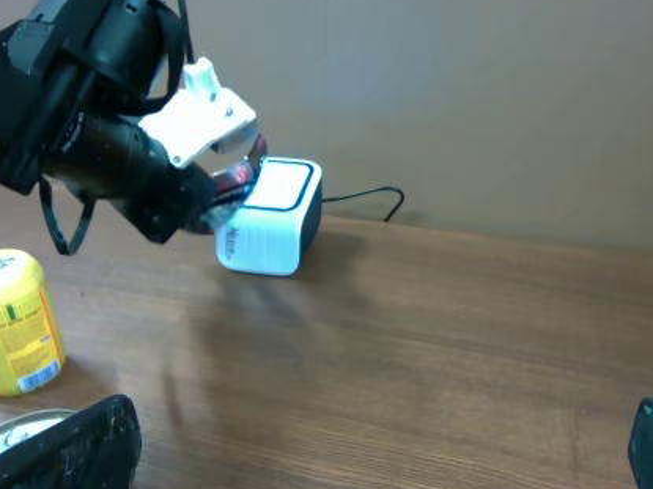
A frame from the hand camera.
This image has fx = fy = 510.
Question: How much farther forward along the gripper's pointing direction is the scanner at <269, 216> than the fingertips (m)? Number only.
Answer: 0.397

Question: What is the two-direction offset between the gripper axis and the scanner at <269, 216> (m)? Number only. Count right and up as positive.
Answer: (-0.118, -0.124)

